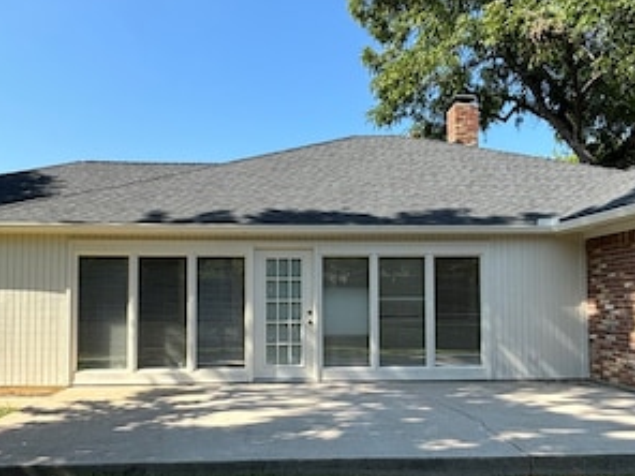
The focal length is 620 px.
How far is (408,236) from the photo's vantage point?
31.2 feet

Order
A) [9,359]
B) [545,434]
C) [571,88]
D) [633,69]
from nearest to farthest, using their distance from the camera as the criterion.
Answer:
1. [545,434]
2. [9,359]
3. [633,69]
4. [571,88]

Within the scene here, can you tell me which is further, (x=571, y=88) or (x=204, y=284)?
(x=571, y=88)

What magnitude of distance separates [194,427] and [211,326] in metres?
3.23

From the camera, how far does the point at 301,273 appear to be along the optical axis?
31.2ft

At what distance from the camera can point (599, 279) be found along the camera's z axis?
9.54 meters

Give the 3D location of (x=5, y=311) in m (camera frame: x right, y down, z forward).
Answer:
(-4.55, 1.10, 8.87)

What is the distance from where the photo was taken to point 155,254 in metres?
9.23

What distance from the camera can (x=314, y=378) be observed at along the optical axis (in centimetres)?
926

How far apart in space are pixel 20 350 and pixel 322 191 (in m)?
5.33

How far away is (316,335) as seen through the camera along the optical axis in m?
9.42

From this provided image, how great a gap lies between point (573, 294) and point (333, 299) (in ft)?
12.5

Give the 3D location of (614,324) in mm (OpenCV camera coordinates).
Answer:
(4262, 1285, 9055)

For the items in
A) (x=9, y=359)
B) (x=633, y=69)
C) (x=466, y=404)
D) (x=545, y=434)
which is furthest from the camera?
(x=633, y=69)

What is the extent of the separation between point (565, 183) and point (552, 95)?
12087 mm

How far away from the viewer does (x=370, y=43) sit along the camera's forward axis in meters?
23.9

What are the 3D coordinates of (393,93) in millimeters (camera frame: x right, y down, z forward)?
(2540, -4823, 21731)

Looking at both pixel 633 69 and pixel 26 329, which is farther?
pixel 633 69

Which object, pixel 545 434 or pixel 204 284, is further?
pixel 204 284

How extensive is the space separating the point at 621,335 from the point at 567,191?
3044 millimetres

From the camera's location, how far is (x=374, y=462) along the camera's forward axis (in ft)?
16.2

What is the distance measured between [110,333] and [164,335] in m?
0.80

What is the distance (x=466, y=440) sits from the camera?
18.2 ft
